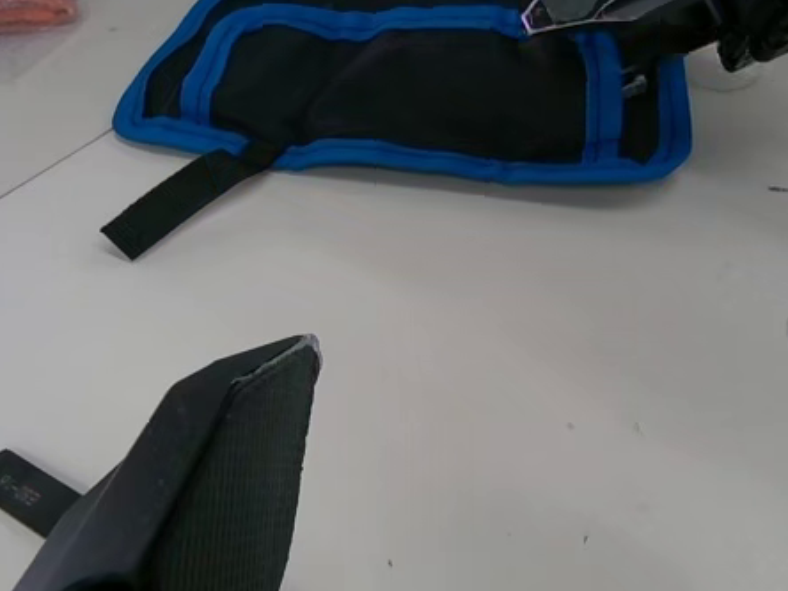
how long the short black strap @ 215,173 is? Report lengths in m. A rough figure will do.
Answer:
Around 0.06 meters long.
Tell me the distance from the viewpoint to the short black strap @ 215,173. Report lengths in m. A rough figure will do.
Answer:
Around 0.25 meters.
